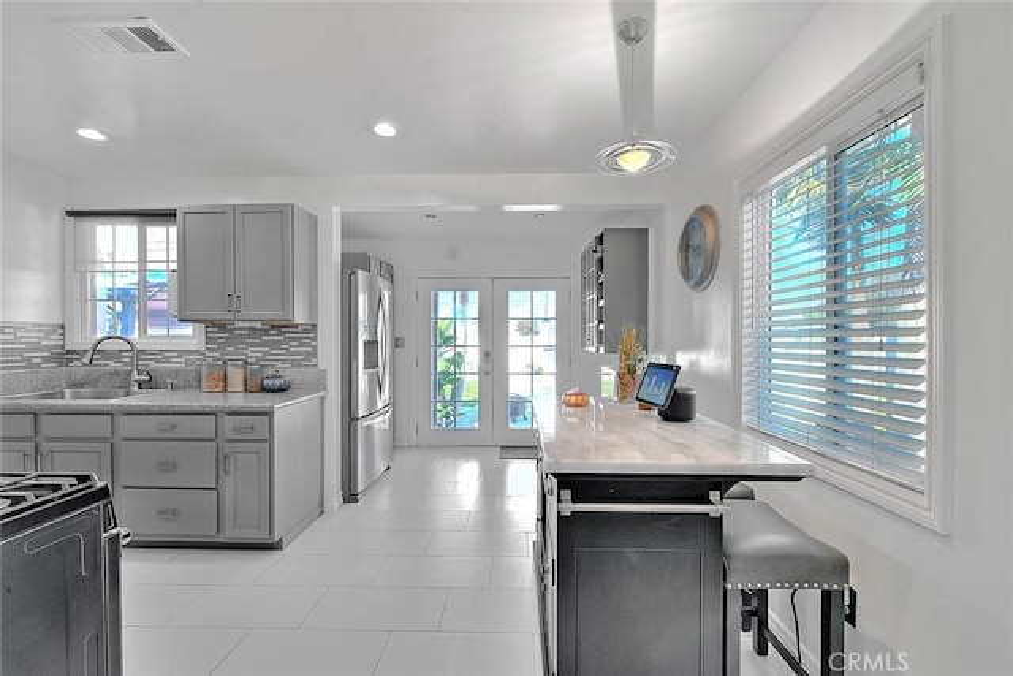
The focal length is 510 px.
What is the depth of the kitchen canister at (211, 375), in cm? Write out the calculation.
Opposite edges: (213, 362), (213, 392)
Actual size ≈ 21.4 cm
Size in the image = 392 - 362 = 30 px
Distance = focal length × actual size / size in the image = 510 × 21.4 / 30 = 363.8 cm
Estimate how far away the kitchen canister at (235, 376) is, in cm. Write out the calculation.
Opposite edges: (235, 360), (235, 392)
Actual size ≈ 22.8 cm
Size in the image = 392 - 360 = 32 px
Distance = focal length × actual size / size in the image = 510 × 22.8 / 32 = 363.4 cm
